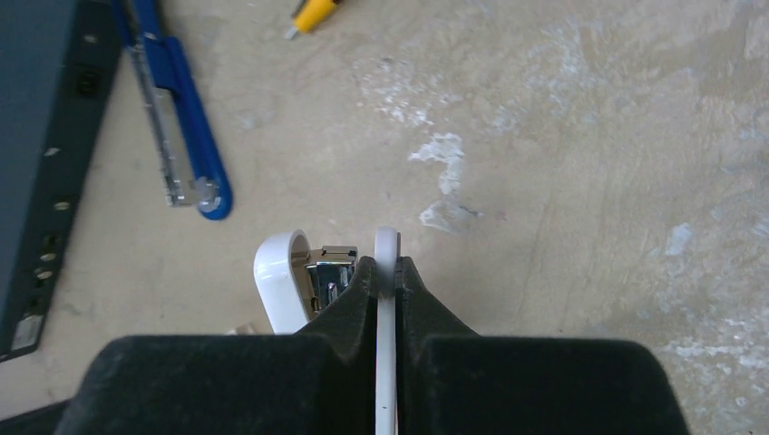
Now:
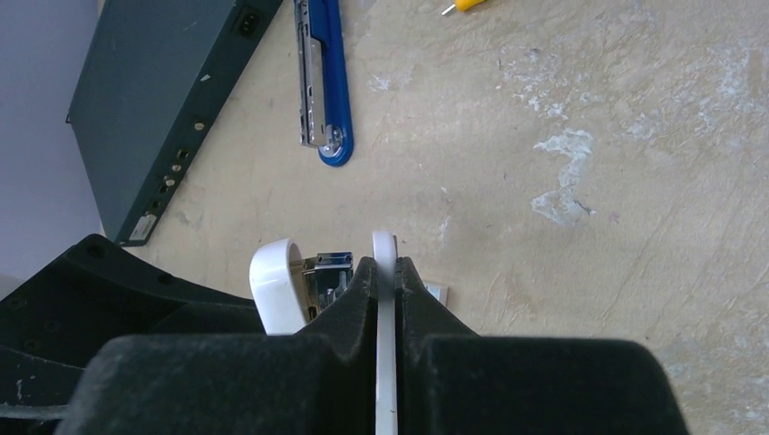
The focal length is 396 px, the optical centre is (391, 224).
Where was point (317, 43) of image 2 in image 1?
[166, 91]
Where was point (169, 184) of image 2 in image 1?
[44, 277]
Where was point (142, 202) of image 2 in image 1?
[17, 304]
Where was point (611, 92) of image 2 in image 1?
[467, 90]
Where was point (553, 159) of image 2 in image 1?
[430, 167]
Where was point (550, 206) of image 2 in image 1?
[439, 217]
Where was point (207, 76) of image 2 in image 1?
[53, 150]
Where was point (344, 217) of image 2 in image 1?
[241, 271]
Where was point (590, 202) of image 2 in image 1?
[475, 205]
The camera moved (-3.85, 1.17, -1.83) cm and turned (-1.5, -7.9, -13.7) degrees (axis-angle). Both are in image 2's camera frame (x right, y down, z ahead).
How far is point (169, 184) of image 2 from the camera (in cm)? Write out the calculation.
In image 1: (44, 277)
Lens distortion: small
Corrected for the turn = (44, 277) rotated by (1.5, 7.9, 13.7) degrees = (129, 193)
Disparity in x = 129 - 169 = -40 px
Pixels from centre = 129 - 391 = -262 px
Depth = (focal length * move right - pixels from centre * move ahead) / disparity = (396 * (-3.85) - (-262) * (-1.83)) / (-40) = (-1524.6 - 479.46) / (-40) = -2004.06 / (-40) = 50.1 cm
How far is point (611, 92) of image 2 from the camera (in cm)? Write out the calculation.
In image 1: (467, 90)
Lens distortion: small
Corrected for the turn = (467, 90) rotated by (1.5, 7.9, 13.7) degrees = (559, 102)
Disparity in x = 559 - 611 = -52 px
Pixels from centre = 559 - 391 = 168 px
Depth = (focal length * move right - pixels from centre * move ahead) / disparity = (396 * (-3.85) - 168 * (-1.83)) / (-52) = (-1524.6 - (-307.44)) / (-52) = -1217.16 / (-52) = 23.4 cm
